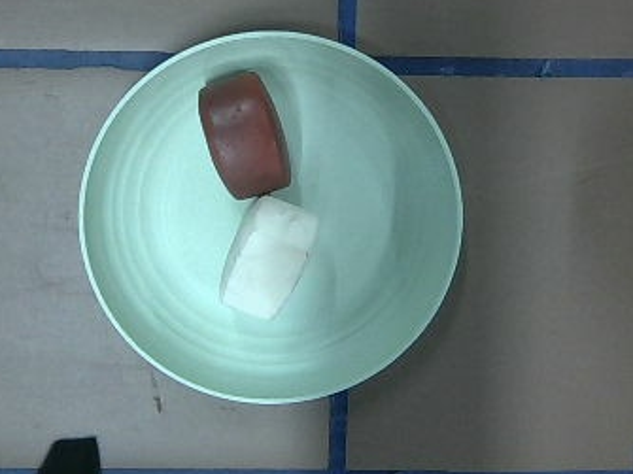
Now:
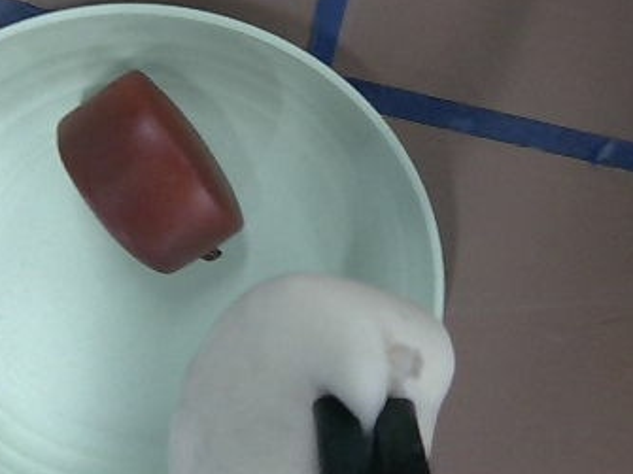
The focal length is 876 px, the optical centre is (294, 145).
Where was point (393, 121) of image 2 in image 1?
[403, 76]
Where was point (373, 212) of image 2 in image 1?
[401, 135]
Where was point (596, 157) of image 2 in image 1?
[541, 73]
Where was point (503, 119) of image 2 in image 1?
[474, 61]
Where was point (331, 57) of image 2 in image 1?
[354, 44]
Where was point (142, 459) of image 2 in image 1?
[290, 333]
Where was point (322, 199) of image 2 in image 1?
[368, 135]
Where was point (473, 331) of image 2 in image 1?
[489, 206]
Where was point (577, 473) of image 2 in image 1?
[587, 293]
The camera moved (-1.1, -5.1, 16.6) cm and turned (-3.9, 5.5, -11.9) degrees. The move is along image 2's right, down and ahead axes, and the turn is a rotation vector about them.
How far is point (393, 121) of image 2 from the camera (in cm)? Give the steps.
Match in image 1: (403, 76)
Lens distortion: small
Without the rotation = (403, 76) rotated by (3.9, -5.5, 11.9) degrees = (337, 32)
Shift in y = 32 - 121 = -89 px
Pixels from centre = 32 - 145 = -113 px
Depth = (focal length · move down - pixels from centre · move ahead) / shift = (876 · (-5.1) - (-113) · 16.6) / (-89) = (-4467.6 - (-1875.8)) / (-89) = -2591.8 / (-89) = 29.1 cm
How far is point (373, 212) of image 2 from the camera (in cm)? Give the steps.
Match in image 1: (401, 135)
Lens distortion: small
Without the rotation = (401, 135) rotated by (3.9, -5.5, 11.9) degrees = (323, 89)
Shift in y = 89 - 212 = -123 px
Pixels from centre = 89 - 145 = -56 px
Depth = (focal length · move down - pixels from centre · move ahead) / shift = (876 · (-5.1) - (-56) · 16.6) / (-123) = (-4467.6 - (-929.6)) / (-123) = -3538 / (-123) = 28.8 cm
